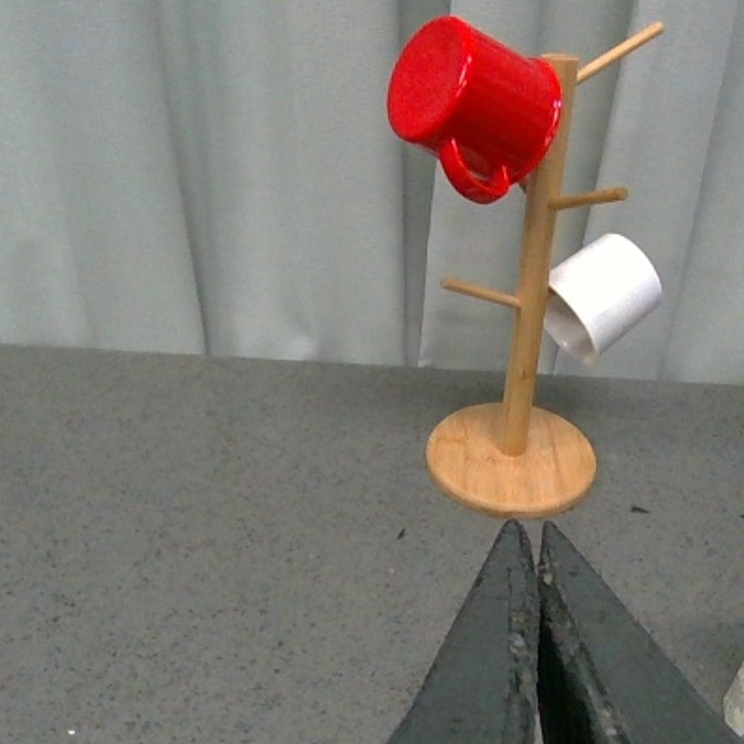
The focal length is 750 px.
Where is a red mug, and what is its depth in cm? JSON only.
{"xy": [471, 100], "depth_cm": 37.2}
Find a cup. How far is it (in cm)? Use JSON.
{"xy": [608, 287], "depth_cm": 49.7}
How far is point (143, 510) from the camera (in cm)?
51.0
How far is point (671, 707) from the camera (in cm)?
6.7
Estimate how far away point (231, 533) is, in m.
0.498
